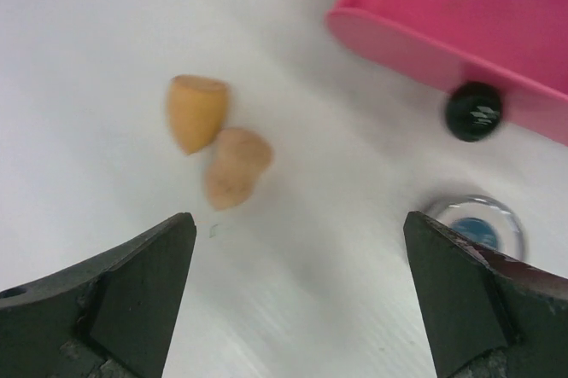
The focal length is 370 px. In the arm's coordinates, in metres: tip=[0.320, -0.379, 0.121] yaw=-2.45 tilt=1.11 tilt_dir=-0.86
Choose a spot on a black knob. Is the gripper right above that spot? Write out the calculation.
Black knob: pixel (472, 115)
Going straight down, the gripper lands at: (305, 235)
Gap right in the picture ≈ 0.083 m
Gap up in the picture ≈ 0.052 m
Picture right, in the arm's axes = (cos(yaw), sin(yaw)) = (cos(-2.45), sin(-2.45)) = (-0.770, -0.638)
Picture up, in the arm's axes = (-sin(yaw), cos(yaw)) = (0.638, -0.770)
Move = gap right * picture right + gap up * picture up = 0.083 * (-0.770, -0.638) + 0.052 * (0.638, -0.770) = (-0.031, -0.093) m
New position = tip + move = (0.320, -0.379) + (-0.031, -0.093) = (0.289, -0.472) m
Length of the move = sqrt((-0.031)^2 + (-0.093)^2) = 0.098 m
Lined up (within 0.02 m)? 0.098 >= 0.02, so no
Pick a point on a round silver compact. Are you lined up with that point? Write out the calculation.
Round silver compact: pixel (472, 215)
Going straight down, the gripper lands at: (305, 235)
Gap right in the picture ≈ 0.106 m
Gap up in the picture ≈ 0.010 m
Picture right, in the arm's axes = (cos(yaw), sin(yaw)) = (cos(-2.45), sin(-2.45)) = (-0.770, -0.638)
Picture up, in the arm's axes = (-sin(yaw), cos(yaw)) = (0.638, -0.770)
Move = gap right * picture right + gap up * picture up = 0.106 * (-0.770, -0.638) + 0.010 * (0.638, -0.770) = (-0.075, -0.075) m
New position = tip + move = (0.320, -0.379) + (-0.075, -0.075) = (0.245, -0.454) m
Length of the move = sqrt((-0.075)^2 + (-0.075)^2) = 0.106 m
Lined up (within 0.02 m)? 0.106 >= 0.02, so no
